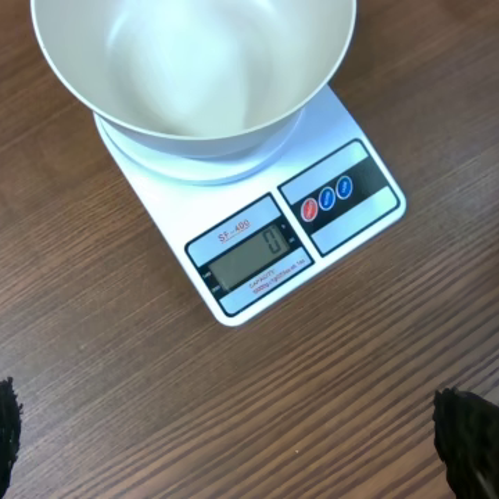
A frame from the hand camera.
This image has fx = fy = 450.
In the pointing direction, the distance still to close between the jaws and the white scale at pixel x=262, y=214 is 20 centimetres.
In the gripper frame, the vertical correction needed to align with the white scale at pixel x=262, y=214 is 4 centimetres down.
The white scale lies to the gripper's right.
